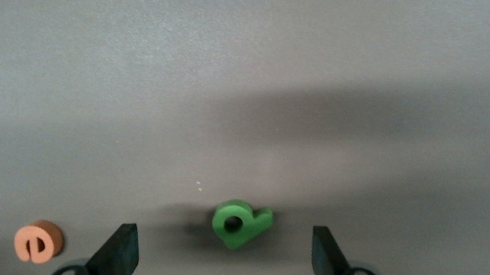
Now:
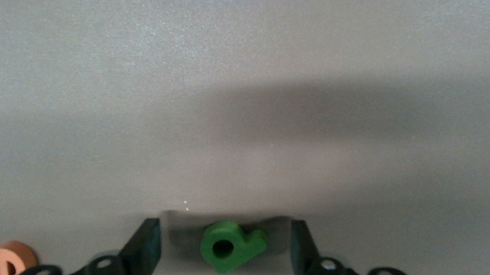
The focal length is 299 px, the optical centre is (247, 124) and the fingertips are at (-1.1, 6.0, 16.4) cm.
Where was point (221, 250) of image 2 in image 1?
[231, 225]
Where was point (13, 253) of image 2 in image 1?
[42, 230]
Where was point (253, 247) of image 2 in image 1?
[261, 222]
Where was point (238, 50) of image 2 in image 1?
[246, 43]
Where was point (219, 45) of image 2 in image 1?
[229, 39]
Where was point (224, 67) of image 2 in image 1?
[233, 60]
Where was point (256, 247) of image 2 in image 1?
[264, 223]
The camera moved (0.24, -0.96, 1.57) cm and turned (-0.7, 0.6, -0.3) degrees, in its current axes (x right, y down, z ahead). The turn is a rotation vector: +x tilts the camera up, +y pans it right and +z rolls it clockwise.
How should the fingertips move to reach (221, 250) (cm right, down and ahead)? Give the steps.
In image 1: (231, 225)
Lens distortion: small
Without the rotation = (231, 225) rotated by (0.7, -0.6, 0.3) degrees = (227, 221)
Disparity in y = 221 − 250 = -29 px
Pixels from centre = 221 − 124 = 97 px
Depth = (focal length × move down − pixels from centre × move ahead) ÷ disparity = (299 × (-0.96) − 97 × 1.57) ÷ (-29) = (-287.04 − 152.29) ÷ (-29) = -439.33 ÷ (-29) = 15.1 cm
Right of the camera = (x − centre x) × depth ÷ focal length = (221 − 247) × 15.1 ÷ 299 = -1.3 cm
Down from the camera = (y − centre y) × depth ÷ focal length = (250 − 124) × 15.1 ÷ 299 = 6.4 cm
From the fingertips = (right, down, depth) − fingertips = (-1.3, 6.4, 15.1) − (-1.1, 6.0, 16.4) = (-0.2, 0.4, -1.3) cm
Would the fingertips close on that exact spot? yes
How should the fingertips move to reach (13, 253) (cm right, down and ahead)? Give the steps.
In image 1: (42, 230)
Lens distortion: small
Without the rotation = (42, 230) rotated by (0.7, -0.6, 0.3) degrees = (38, 226)
Disparity in y = 226 − 253 = -27 px
Pixels from centre = 226 − 124 = 102 px
Depth = (focal length × move down − pixels from centre × move ahead) ÷ disparity = (299 × (-0.96) − 102 × 1.57) ÷ (-27) = (-287.04 − 160.14) ÷ (-27) = -447.18 ÷ (-27) = 16.6 cm
Right of the camera ≈ -13.1 cm
Down from the camera ≈ 7.3 cm
From the fingertips = (right, down, depth) − fingertips = (-13.1, 7.3, 16.6) − (-1.1, 6.0, 16.4) = (-12.0, 1.3, 0.2) cm
Would the fingertips close on that exact spot? no
